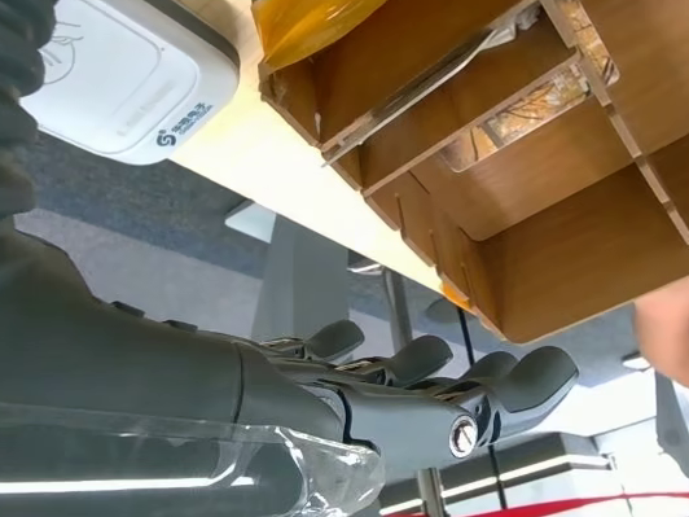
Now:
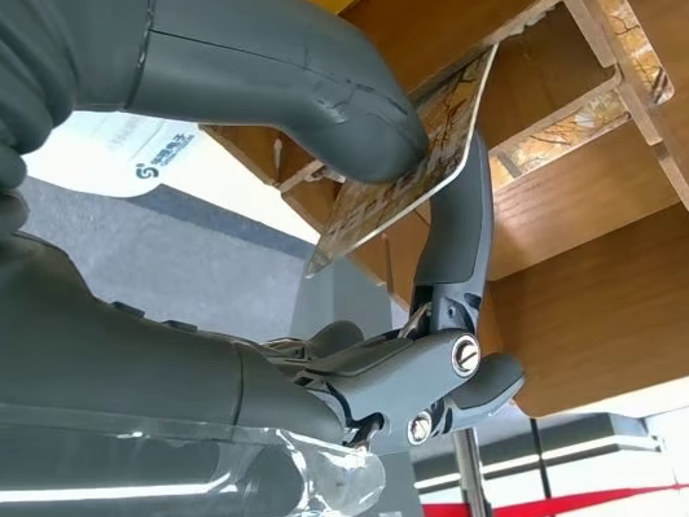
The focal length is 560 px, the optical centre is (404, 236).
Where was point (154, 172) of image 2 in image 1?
[172, 140]
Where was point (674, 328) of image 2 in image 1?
[621, 265]
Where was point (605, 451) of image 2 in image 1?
[558, 471]
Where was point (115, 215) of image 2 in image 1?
[66, 234]
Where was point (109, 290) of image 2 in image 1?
hidden
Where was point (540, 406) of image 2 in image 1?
[514, 340]
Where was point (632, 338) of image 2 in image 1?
[588, 277]
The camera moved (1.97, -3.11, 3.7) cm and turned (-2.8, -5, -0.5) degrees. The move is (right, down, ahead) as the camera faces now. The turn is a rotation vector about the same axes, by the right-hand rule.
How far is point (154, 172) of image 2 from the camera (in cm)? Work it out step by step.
Match in image 1: (172, 140)
Lens distortion: small
Without the rotation = (172, 140) rotated by (2.8, 5, 0.5) degrees = (226, 113)
Parallax in x = 226 - 154 = 72 px
Pixels from centre = 226 - 404 = -178 px
Depth = (focal length × move right - pixels from centre × move ahead) / parallax = (560 × 1.97 - (-178) × 3.7) / 72 = (1103.2 - (-658.6)) / 72 = 1761.8 / 72 = 24.5 cm
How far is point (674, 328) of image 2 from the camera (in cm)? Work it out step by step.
Match in image 1: (621, 265)
Lens distortion: small
Without the rotation = (621, 265) rotated by (2.8, 5, 0.5) degrees = (679, 240)
Parallax in y = 240 - 328 = -88 px
Pixels from centre = 240 - 236 = 4 px
Depth = (focal length × move down - pixels from centre × move ahead) / parallax = (560 × (-3.11) - 4 × 3.7) / (-88) = (-1741.6 - 14.8) / (-88) = -1756.4 / (-88) = 20.0 cm
